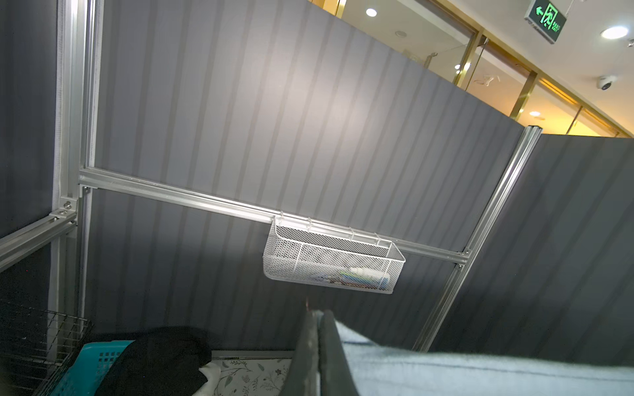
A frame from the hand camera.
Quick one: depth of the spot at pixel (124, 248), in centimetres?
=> 55.7 centimetres
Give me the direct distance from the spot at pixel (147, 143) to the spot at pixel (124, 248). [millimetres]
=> 262 millimetres
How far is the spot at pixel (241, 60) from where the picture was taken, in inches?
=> 19.5 inches
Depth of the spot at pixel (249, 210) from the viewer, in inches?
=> 23.5 inches
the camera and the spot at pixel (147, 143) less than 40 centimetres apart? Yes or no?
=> no
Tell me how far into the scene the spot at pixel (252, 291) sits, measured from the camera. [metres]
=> 0.692 metres
